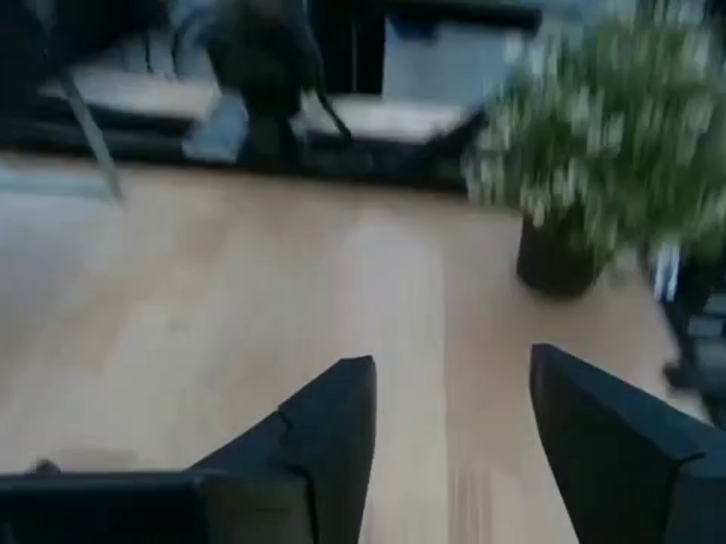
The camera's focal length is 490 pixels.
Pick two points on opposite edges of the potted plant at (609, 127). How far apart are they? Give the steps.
True span ≈ 15.2 cm
Endpoints: (555, 38), (685, 254)
Apparent span = sqrt((685 - 555)^2 + (254 - 38)^2) = 252 px
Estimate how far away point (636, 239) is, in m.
0.276
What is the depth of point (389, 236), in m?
0.448
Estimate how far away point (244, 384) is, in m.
0.330
